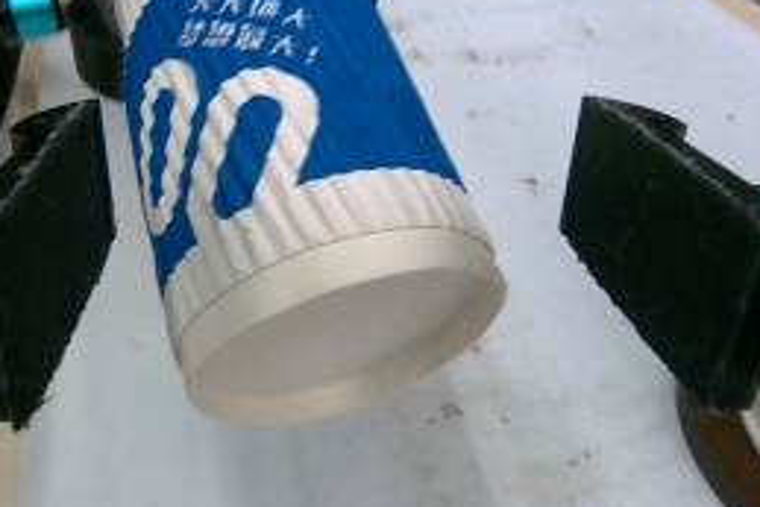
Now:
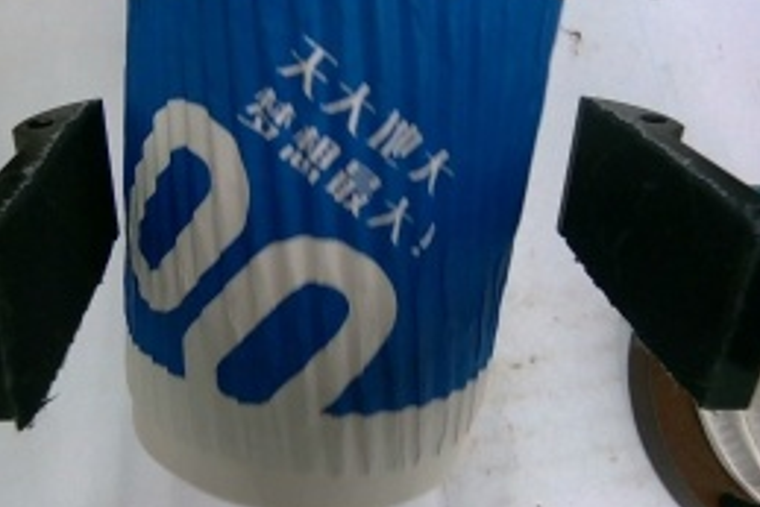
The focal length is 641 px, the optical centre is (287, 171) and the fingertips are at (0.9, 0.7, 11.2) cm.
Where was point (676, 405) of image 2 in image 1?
[740, 452]
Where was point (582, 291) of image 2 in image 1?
[613, 381]
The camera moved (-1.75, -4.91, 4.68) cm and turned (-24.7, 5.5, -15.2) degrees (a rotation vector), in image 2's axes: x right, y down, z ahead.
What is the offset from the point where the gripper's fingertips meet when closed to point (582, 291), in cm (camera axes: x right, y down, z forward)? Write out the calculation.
Same point in image 1: (613, 381)
Lens distortion: small
Without the rotation = (613, 381) rotated by (24.7, -5.5, 15.2) degrees = (497, 160)
Disparity in y = 160 - 291 = -131 px
Pixels from centre = 160 - 171 = -11 px
Depth = (focal length * move down - pixels from centre * move ahead) / disparity = (641 * (-4.91) - (-11) * 4.68) / (-131) = (-3147.31 - (-51.48)) / (-131) = -3095.83 / (-131) = 23.6 cm
Right of the camera = (x - centre x) * depth / focal length = (582 - 287) * 23.6 / 641 = 10.9 cm
Down from the camera = (y - centre y) * depth / focal length = (291 - 171) * 23.6 / 641 = 4.4 cm
From the fingertips = (right, down, depth) - fingertips = (10.9, 4.4, 23.6) - (0.9, 0.7, 11.2) = (10.0, 3.7, 12.4) cm
Would the fingertips close on that exact spot? no
